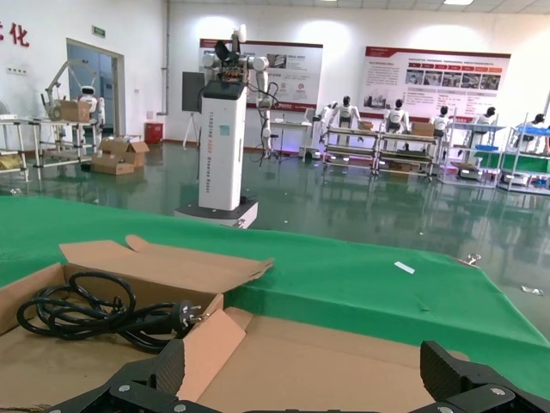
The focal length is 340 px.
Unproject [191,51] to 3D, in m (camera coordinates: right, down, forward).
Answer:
(-1.684, -3.092, 6.583)

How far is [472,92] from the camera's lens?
5.90 meters

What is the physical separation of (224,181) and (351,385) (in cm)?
232.4

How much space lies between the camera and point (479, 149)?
5543mm

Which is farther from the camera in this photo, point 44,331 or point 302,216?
point 302,216

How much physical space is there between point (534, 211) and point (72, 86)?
7018mm

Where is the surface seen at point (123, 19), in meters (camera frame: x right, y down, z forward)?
(-2.710, -3.337, 5.878)

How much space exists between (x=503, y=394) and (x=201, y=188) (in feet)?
8.64

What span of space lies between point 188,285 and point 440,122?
610.8 centimetres

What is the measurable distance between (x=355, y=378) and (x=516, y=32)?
7284 millimetres

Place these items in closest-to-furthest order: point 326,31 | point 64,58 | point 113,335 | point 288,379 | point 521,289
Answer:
point 288,379, point 113,335, point 521,289, point 64,58, point 326,31

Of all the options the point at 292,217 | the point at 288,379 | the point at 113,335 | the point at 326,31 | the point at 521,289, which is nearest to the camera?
the point at 288,379

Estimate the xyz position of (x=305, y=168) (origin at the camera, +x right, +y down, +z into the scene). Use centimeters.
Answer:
(50.4, -70.9, 594.5)

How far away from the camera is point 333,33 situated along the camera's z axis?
609.3 centimetres

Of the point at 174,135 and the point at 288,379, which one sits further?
the point at 174,135

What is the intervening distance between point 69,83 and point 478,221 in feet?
19.73

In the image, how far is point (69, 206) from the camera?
0.88 metres

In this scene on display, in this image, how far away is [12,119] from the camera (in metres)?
3.91

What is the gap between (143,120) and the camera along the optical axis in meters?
6.66

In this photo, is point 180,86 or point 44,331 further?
point 180,86

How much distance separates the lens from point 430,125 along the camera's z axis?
5.79m

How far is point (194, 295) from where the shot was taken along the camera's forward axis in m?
0.44

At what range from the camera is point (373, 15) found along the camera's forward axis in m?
5.93
